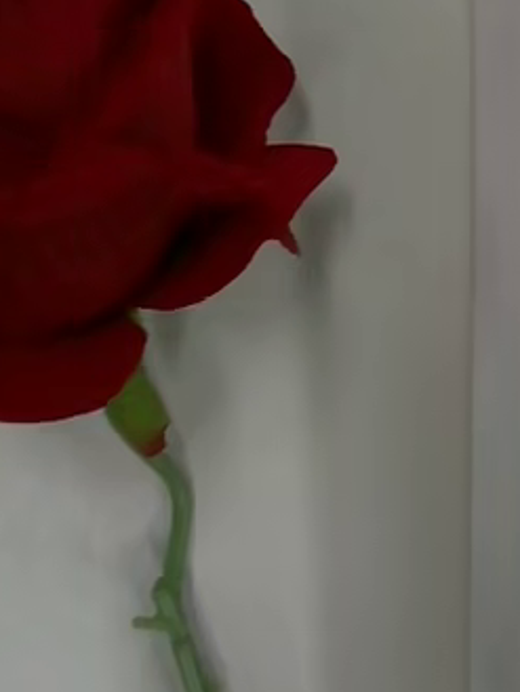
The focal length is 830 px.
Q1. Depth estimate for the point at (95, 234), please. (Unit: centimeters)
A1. Somewhere near 11.0 centimeters.

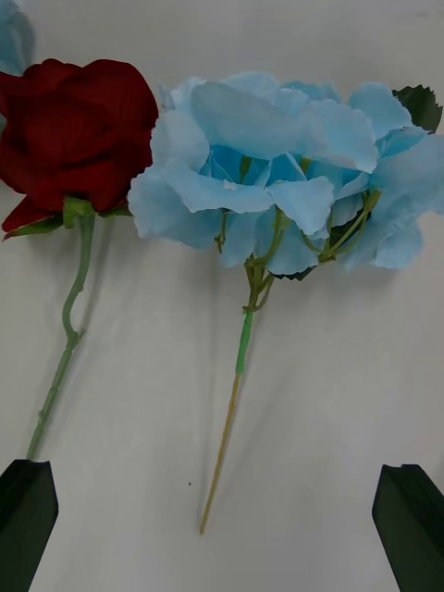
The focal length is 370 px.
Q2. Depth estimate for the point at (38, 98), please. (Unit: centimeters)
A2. Somewhere near 15.2 centimeters.

